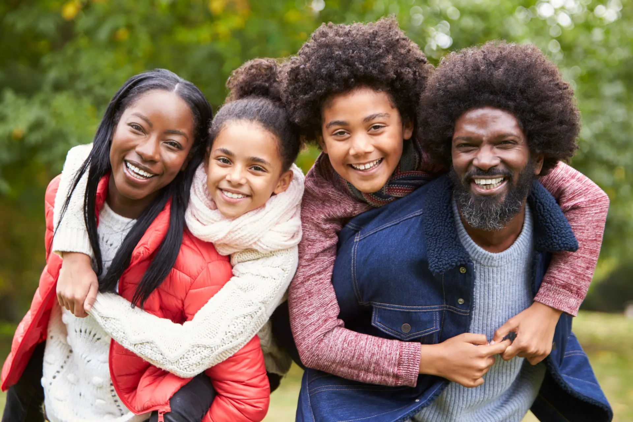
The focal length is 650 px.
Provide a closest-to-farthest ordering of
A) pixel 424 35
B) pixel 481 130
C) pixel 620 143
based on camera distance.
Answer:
pixel 481 130 < pixel 424 35 < pixel 620 143

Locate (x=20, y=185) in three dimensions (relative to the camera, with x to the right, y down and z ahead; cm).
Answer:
(-352, -31, 769)

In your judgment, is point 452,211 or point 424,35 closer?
point 452,211

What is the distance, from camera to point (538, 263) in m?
2.67

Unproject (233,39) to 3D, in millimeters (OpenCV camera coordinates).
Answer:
(-778, -1601, 6039)

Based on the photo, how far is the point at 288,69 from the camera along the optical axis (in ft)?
9.02

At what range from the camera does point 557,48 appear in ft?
23.3

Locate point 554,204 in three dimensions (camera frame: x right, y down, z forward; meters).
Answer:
(0.97, -0.02, 2.64)

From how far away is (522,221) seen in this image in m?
2.69

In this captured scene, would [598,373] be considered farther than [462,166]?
Yes

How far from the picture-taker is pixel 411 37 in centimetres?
547

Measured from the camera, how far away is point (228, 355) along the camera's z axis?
2625 millimetres

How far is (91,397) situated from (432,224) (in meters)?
1.68

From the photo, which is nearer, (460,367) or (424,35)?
(460,367)

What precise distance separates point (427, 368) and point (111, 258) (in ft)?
4.62

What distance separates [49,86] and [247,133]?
493 cm

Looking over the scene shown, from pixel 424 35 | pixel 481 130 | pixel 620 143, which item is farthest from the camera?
pixel 620 143

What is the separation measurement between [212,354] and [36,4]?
19.6 ft

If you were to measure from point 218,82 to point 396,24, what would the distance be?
11.9ft

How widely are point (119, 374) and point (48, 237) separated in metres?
0.74

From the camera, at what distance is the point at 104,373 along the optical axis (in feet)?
9.20

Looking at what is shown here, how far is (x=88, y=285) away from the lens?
263 cm

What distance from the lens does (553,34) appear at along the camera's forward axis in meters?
7.10
